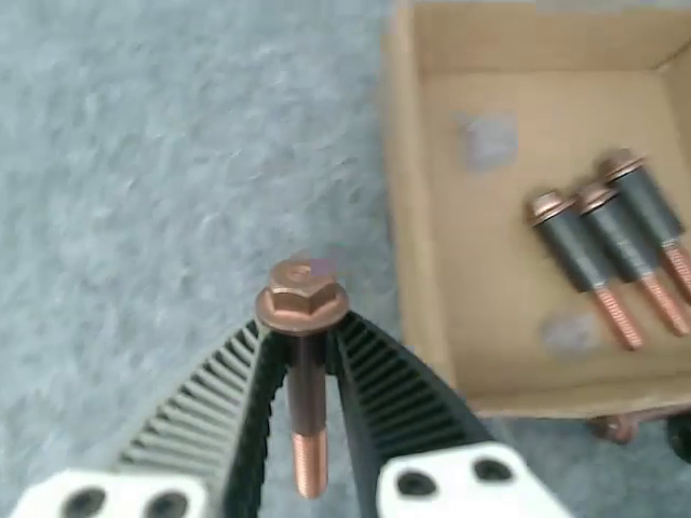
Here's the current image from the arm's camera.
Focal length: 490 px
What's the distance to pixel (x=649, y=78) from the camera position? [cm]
It's 23.5 cm away.
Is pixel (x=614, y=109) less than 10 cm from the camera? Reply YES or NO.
NO.
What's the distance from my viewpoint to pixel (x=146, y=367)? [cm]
Somewhere near 18.8 cm.
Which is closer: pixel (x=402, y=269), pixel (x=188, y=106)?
Pixel (x=402, y=269).
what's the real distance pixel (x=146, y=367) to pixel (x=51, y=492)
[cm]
That's roughly 12.5 cm.
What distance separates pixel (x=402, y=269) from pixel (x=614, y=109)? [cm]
13.6 cm
